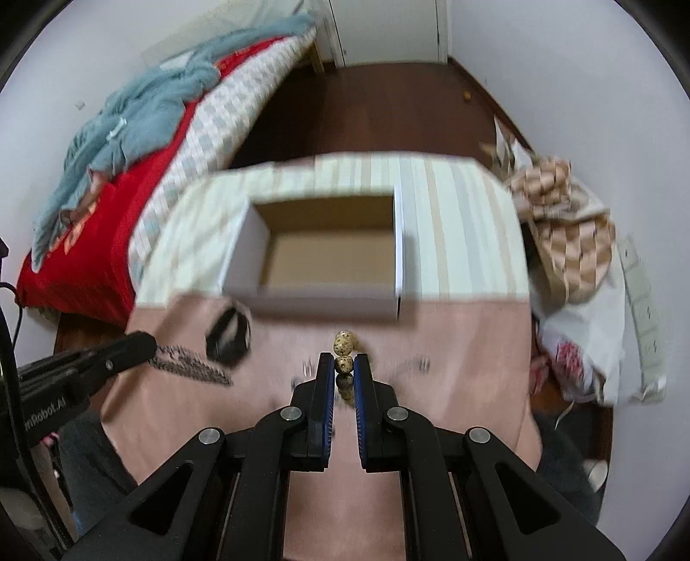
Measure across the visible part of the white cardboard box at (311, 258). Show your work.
Real size ≈ 13.6 cm
Edges: (311, 197), (311, 316)
Apparent size = 316 − 197 = 119 px
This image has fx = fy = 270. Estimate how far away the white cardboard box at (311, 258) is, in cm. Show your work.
Depth = focal length × real size / apparent size = 270 × 13.6 / 119 = 30.9 cm
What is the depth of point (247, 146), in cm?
123.8
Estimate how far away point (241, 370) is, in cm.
28.7
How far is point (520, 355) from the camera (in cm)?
23.8
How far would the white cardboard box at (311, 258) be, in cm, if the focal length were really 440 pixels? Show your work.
Depth = focal length × real size / apparent size = 440 × 13.6 / 119 = 50.3 cm
